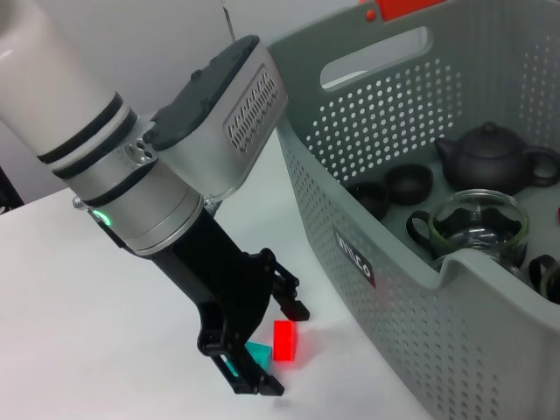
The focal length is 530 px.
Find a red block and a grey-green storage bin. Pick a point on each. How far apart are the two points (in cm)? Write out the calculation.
Red block: pixel (282, 339), depth ≈ 41.2 cm
Grey-green storage bin: pixel (398, 306), depth ≈ 30.9 cm
Gap in the image plane ≈ 8.1 cm
Depth gap = 41.2 - 30.9 = 10.3 cm
Distance = √(gap in the image plane² + depth gap²) = √(8.1² + 10.3²) = 13.1 cm
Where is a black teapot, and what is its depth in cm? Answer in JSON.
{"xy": [494, 149], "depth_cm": 48.7}
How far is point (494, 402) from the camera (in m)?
0.255
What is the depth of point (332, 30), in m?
0.447
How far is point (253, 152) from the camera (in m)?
0.274
